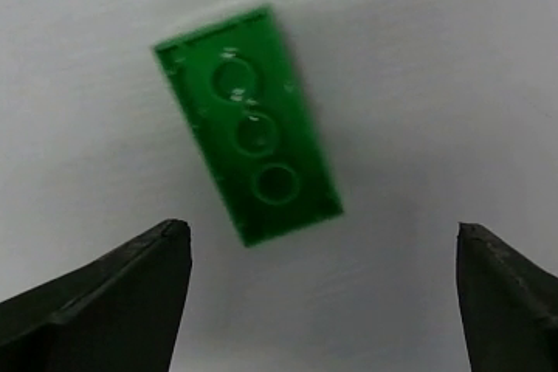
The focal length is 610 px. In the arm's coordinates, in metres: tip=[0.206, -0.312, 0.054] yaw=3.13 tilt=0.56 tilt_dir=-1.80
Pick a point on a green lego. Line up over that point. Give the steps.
Green lego: pixel (248, 146)
Spot straight below the gripper: (309, 186)
Gap right in the image ≈ -0.017 m
Gap up in the image ≈ 0.013 m
Image right, in the arm's axes = (cos(yaw), sin(yaw)) = (cos(3.13), sin(3.13)) = (-1.000, 0.012)
Image up, in the arm's axes = (-sin(yaw), cos(yaw)) = (-0.012, -1.000)
Move = gap right × image right + gap up × image up = -0.017 × (-1.000, 0.012) + 0.013 × (-0.012, -1.000) = (0.017, -0.013) m
Target = tip + move = (0.206, -0.312) + (0.017, -0.013) = (0.223, -0.325) m
Distance to move = √(0.017² + (-0.013)²) = 0.021 m
Lined up before moving (within 0.02 m)? 0.021 ≥ 0.02, so no
